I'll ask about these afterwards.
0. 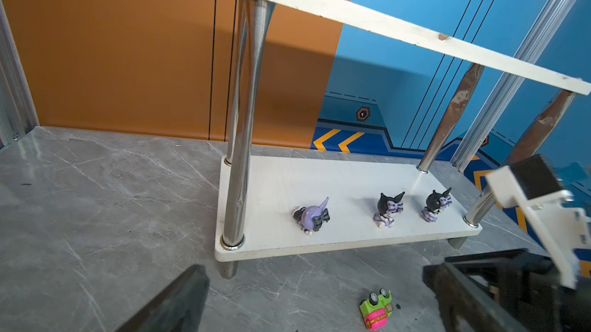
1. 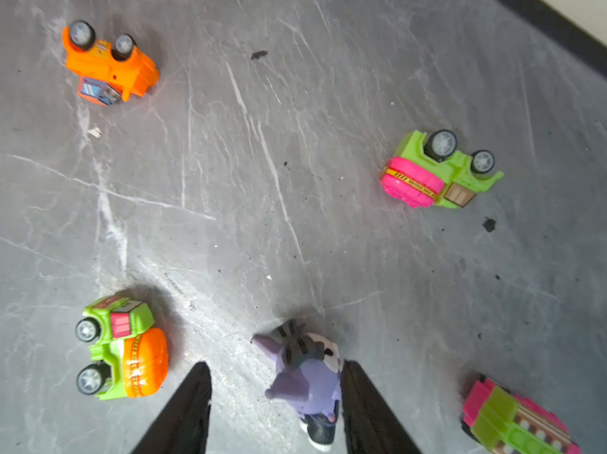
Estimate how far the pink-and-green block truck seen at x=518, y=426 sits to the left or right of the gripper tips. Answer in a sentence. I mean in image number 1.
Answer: Measured sideways from the fingers, the position of the pink-and-green block truck seen at x=518, y=426 is 11.0 centimetres to the right.
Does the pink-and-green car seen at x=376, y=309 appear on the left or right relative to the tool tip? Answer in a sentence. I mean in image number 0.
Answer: Measured against the claw, the pink-and-green car seen at x=376, y=309 lies right.
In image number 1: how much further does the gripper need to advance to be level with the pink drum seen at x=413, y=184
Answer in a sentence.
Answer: The approach-axis offset between the TCP and the pink drum seen at x=413, y=184 is 7.6 centimetres.
